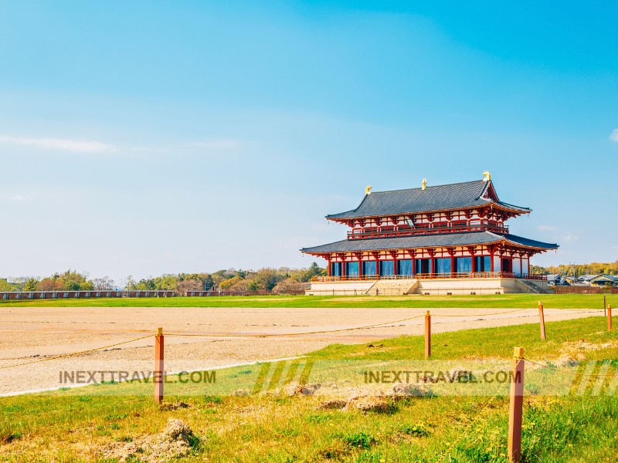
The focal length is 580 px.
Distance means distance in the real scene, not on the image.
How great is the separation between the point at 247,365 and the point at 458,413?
6.23 meters

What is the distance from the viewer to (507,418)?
657cm

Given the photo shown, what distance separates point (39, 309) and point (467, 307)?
1341 inches

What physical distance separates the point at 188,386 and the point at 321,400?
2.95 metres

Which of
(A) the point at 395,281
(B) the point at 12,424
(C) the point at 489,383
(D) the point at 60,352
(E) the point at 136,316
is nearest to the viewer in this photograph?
(B) the point at 12,424

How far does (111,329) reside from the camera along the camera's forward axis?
2482cm

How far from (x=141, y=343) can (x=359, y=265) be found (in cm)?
6306

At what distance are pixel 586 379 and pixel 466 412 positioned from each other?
280cm

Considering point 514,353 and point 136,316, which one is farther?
point 136,316

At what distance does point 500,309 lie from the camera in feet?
121

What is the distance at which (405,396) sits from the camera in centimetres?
787

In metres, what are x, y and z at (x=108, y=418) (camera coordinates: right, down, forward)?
(-2.58, 2.42, 7.40)

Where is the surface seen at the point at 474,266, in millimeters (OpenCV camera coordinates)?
(19750, 4206, 70069)

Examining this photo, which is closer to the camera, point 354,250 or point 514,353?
point 514,353

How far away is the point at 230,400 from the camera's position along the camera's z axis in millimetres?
8293

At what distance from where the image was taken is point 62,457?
19.0 ft

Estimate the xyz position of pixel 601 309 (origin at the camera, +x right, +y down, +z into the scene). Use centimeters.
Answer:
(1586, 422, 3212)

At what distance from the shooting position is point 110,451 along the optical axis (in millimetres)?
6007

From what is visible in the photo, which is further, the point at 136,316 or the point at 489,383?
the point at 136,316

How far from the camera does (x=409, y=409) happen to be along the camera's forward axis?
24.2ft

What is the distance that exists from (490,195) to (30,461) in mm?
77835

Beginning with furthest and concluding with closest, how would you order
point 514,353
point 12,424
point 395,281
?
1. point 395,281
2. point 12,424
3. point 514,353

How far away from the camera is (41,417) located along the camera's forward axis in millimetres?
7560
